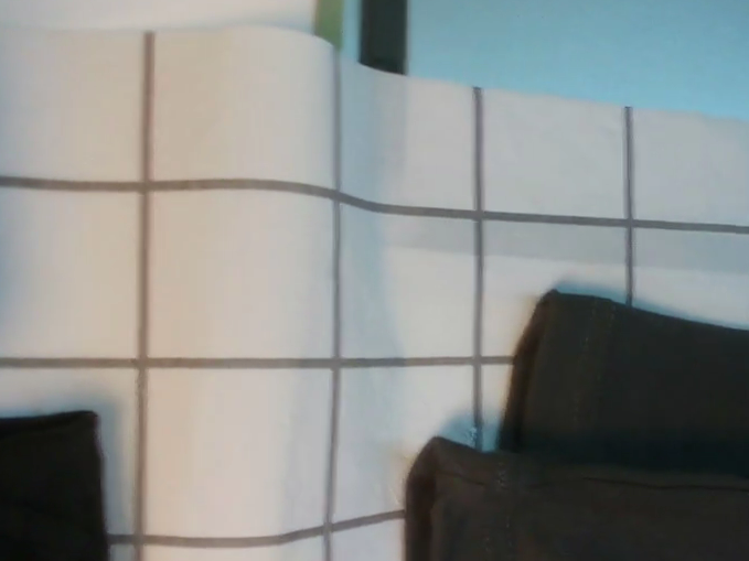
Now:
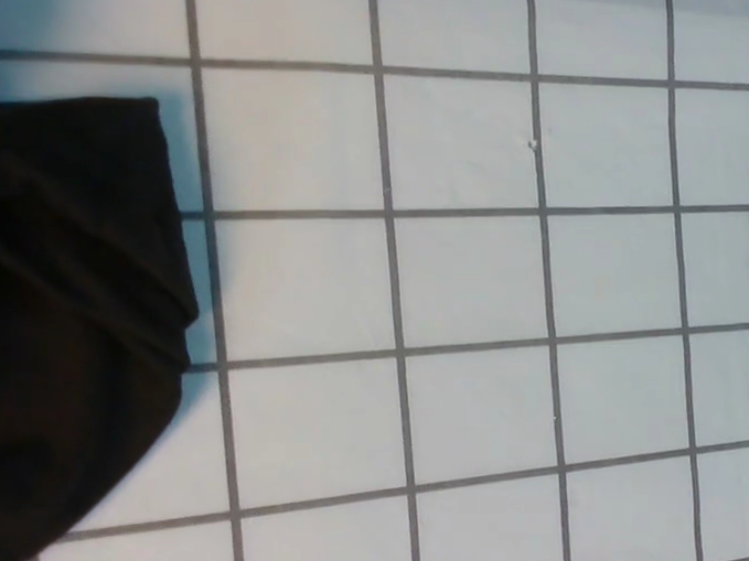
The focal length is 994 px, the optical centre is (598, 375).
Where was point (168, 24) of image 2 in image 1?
[115, 321]
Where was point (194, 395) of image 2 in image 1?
out of view
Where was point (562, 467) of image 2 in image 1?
out of view
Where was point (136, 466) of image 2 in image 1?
out of view
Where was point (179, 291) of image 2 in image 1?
out of view
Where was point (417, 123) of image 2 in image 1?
[384, 415]
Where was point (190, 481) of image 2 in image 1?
out of view
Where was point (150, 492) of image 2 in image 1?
out of view
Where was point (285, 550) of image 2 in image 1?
out of view
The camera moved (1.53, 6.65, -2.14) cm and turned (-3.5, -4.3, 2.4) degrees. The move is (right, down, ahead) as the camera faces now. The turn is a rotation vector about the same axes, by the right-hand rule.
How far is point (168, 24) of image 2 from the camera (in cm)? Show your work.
Same point in image 1: (115, 321)
Lens distortion: small
Without the rotation = (115, 321) rotated by (3.5, 4.3, -2.4) degrees = (199, 281)
Disparity in y = 281 − 24 = 257 px
Pixels from centre = 281 − 375 = -94 px
Depth = (focal length × move down − pixels from centre × move ahead) / disparity = (994 × 6.65 − (-94) × (-2.14)) / 257 = (6610.1 − 201.16) / 257 = 6408.94 / 257 = 24.9 cm
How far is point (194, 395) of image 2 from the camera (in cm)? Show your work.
Same point in image 1: out of view, so can't triangulate
Depth by eye ≈ 25.5 cm
